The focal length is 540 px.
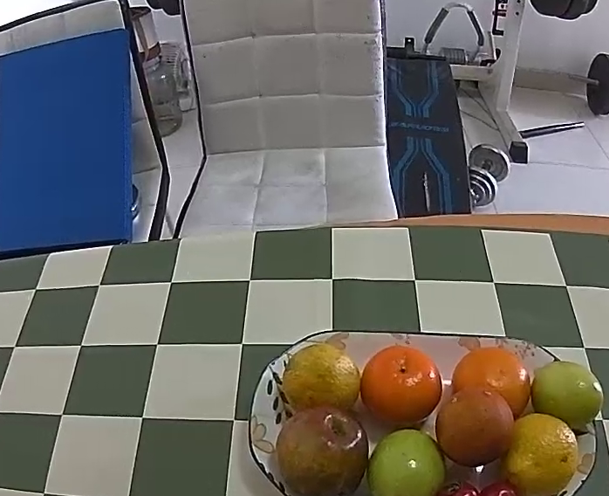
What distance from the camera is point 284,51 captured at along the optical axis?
105.3cm

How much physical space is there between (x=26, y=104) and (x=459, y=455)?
1.01 m

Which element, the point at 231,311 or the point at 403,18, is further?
the point at 403,18

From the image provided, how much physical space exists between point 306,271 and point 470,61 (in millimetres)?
1872

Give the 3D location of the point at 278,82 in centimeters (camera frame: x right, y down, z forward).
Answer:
(-5.1, -35.3, 109.5)

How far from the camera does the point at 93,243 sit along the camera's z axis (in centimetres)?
96.9

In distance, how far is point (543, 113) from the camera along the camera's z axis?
6.933ft

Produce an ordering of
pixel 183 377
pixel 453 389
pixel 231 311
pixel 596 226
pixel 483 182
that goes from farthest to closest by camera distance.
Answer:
pixel 483 182, pixel 596 226, pixel 231 311, pixel 183 377, pixel 453 389

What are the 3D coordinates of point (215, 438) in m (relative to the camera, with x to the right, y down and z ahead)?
(-0.071, 0.151, 0.403)

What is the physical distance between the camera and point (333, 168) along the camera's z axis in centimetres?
112.8

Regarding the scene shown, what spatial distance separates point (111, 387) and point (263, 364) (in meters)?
0.14

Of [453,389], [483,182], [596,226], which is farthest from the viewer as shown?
[483,182]

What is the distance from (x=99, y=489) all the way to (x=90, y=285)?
0.23 metres

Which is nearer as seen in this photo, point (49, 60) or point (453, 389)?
point (453, 389)

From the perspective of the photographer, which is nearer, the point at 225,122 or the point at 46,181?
the point at 46,181

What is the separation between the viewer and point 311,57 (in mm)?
1060

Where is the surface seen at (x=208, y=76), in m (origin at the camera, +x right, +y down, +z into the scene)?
(-0.195, -0.368, 1.079)

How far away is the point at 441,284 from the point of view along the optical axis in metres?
0.50

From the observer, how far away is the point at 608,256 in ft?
1.73

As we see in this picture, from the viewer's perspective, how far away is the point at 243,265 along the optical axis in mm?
533

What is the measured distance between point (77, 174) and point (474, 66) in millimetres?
1669

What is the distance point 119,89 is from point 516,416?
2.951ft

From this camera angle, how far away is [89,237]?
3.171 feet
